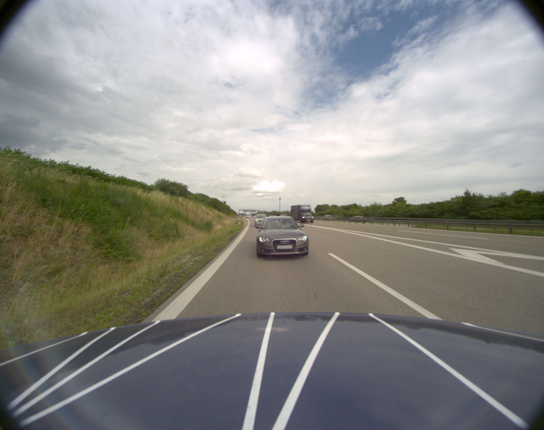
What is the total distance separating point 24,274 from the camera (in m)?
4.96

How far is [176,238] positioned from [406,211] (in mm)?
49230

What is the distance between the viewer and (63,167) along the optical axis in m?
18.7

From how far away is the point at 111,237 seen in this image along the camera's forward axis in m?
7.52

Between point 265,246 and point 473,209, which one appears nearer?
point 265,246

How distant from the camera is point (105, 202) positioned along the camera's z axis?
1116cm

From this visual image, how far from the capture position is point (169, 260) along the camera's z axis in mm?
7813

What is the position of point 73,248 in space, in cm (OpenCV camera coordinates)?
(-719, 114, 688)

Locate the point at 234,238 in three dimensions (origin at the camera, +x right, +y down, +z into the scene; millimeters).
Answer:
(-2926, 1575, 14368)

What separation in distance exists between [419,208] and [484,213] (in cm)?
1175

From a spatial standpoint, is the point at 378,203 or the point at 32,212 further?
the point at 378,203

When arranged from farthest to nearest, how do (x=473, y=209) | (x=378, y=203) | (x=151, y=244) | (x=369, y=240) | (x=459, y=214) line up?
1. (x=378, y=203)
2. (x=459, y=214)
3. (x=473, y=209)
4. (x=369, y=240)
5. (x=151, y=244)

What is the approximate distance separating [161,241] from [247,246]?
4.74m

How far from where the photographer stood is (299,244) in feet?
20.9

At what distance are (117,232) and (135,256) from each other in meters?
1.82

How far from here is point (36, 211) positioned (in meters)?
7.39

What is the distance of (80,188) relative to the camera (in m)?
10.5

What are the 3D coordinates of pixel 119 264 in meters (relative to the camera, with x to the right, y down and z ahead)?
(-5.85, 1.80, 7.28)

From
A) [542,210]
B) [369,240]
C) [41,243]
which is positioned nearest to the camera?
[41,243]

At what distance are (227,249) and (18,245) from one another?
6543mm

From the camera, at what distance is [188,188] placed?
177ft

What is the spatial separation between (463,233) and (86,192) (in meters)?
25.3

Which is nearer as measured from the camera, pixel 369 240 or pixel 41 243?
pixel 41 243
